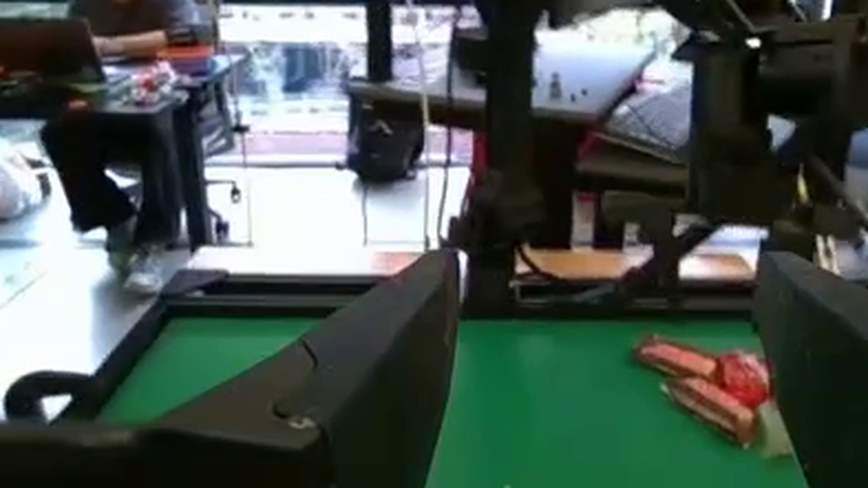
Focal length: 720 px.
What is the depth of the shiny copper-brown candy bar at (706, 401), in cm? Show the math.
True size ≈ 8.5 cm
Opposite edges: (673, 380), (751, 430)
Size in pixels = √((751 - 673)² + (430 - 380)²) = 93 px
Distance from the camera = focal length × true size / size in pixels = 720 × 8.5 / 93 = 65.8 cm
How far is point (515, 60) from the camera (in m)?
0.729
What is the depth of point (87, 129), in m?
2.393
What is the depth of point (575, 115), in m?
1.131
